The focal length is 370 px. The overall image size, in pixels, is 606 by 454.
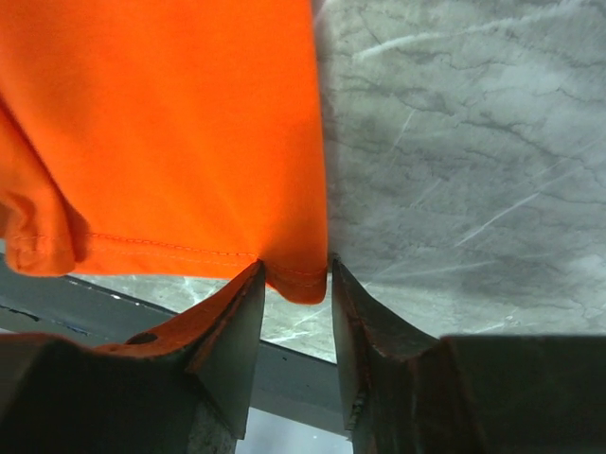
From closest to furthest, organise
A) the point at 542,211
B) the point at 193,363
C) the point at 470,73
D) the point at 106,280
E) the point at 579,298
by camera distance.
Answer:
the point at 193,363 → the point at 470,73 → the point at 542,211 → the point at 579,298 → the point at 106,280

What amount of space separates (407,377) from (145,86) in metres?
0.104

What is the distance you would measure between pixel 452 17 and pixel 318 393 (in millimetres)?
233

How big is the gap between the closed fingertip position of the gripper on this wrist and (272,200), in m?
0.037

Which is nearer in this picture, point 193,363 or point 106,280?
point 193,363

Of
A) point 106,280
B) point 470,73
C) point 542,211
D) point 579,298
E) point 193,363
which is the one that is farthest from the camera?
point 106,280

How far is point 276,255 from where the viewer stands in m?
0.147

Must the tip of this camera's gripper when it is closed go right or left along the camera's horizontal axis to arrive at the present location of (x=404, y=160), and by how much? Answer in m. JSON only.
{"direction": "right", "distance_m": 0.032}

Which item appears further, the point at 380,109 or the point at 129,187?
the point at 129,187

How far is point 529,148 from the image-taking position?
95mm

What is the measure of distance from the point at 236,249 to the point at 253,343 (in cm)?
4.3

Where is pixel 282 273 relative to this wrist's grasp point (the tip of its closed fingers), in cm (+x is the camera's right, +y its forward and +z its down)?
(-0.6, 0.4, 0.2)

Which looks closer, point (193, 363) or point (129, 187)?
point (193, 363)

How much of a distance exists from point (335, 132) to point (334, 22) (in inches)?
1.14

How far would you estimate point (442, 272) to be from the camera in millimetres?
137

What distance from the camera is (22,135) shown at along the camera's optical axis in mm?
126

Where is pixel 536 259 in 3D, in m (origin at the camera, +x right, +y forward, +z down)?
(0.075, 0.122, 0.011)

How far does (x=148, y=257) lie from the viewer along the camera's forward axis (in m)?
0.161

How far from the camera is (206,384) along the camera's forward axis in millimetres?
72

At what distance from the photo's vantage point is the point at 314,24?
8.5 cm

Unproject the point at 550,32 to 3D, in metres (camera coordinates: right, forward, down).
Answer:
(0.050, 0.076, -0.040)

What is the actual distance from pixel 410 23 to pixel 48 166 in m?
0.130

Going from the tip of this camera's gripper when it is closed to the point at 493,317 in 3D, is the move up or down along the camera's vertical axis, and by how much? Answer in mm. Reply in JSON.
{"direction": "down", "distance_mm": 19}

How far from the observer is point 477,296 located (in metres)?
0.142

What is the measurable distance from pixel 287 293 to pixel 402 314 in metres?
0.051

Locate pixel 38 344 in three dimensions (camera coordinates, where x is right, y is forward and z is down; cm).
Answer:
(-2.5, 3.4, 1.1)

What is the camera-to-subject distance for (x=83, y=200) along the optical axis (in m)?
0.144
